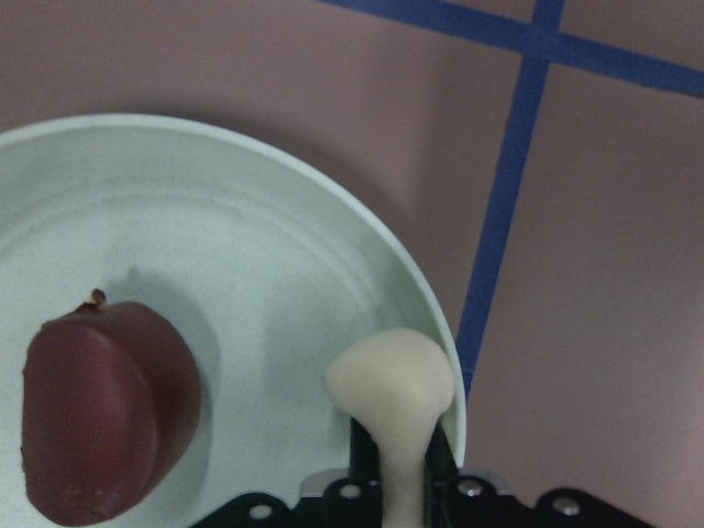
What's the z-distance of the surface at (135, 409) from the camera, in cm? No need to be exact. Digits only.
14
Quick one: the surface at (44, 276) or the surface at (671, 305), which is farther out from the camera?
surface at (671, 305)
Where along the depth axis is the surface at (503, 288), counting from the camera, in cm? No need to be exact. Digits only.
19
